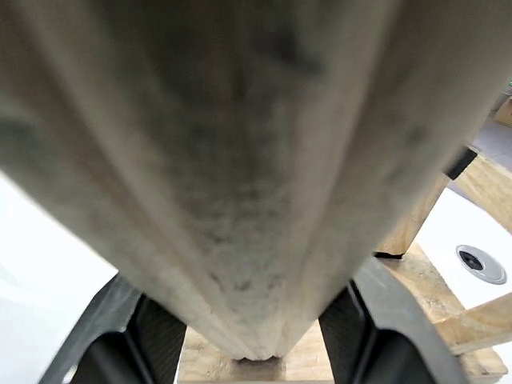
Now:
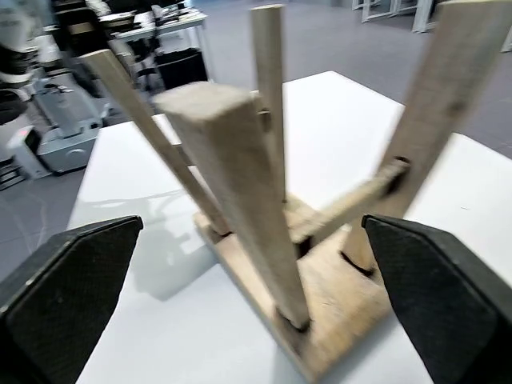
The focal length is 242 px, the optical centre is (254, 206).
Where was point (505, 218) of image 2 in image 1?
[446, 210]
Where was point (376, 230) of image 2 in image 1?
on the gripper
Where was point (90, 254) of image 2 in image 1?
on the gripper
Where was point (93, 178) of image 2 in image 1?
out of view
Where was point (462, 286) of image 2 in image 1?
on the gripper
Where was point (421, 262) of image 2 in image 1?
on the gripper
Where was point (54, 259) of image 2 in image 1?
on the gripper
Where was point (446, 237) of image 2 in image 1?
on the gripper
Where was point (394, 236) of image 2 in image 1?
on the gripper
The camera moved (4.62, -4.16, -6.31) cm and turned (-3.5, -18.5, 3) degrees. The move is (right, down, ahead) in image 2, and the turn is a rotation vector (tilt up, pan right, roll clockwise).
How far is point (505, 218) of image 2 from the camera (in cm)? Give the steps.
In image 1: (446, 210)
Lens distortion: small
Without the rotation = (446, 210) rotated by (3.5, 18.5, -3) degrees = (626, 176)
Parallax in x = 626 - 505 = 121 px
Pixels from centre = 626 - 254 = 372 px
Depth = (focal length × move right - pixels from centre × move ahead) / parallax = (242 × 4.62 - 372 × (-6.31)) / 121 = (1118.04 - (-2347.32)) / 121 = 3465.36 / 121 = 28.6 cm
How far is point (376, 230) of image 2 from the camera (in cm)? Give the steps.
In image 1: it moves with the camera, so can't triangulate
Depth ≈ 8.9 cm
